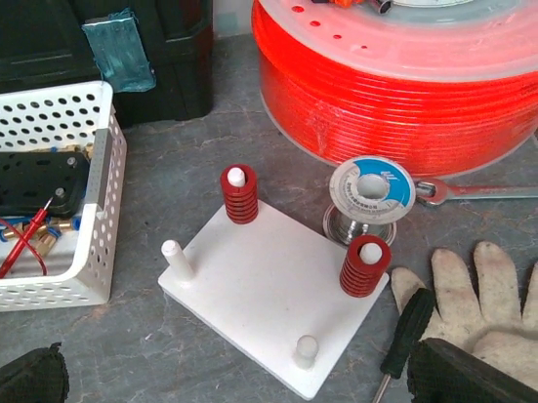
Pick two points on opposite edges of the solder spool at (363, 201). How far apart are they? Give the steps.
True size ≈ 5.9 cm
Edges: (330, 195), (409, 209)
Size in the image = sqrt((409 - 330)^2 + (209 - 195)^2) = 80 px
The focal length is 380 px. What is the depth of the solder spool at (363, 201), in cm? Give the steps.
Distance = focal length * true size / size in the image = 380 * 5.9 / 80 = 28.0 cm
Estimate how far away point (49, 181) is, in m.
0.379
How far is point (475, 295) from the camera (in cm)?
30.0
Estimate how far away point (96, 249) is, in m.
0.317
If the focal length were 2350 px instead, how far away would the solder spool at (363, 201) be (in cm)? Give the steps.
Distance = focal length * true size / size in the image = 2350 * 5.9 / 80 = 173.3 cm
